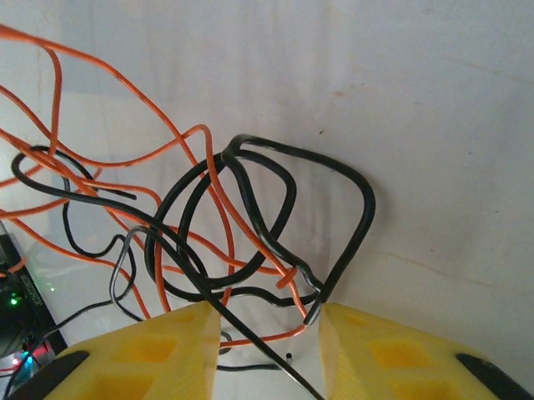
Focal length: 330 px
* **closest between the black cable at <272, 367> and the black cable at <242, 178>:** The black cable at <242, 178>.
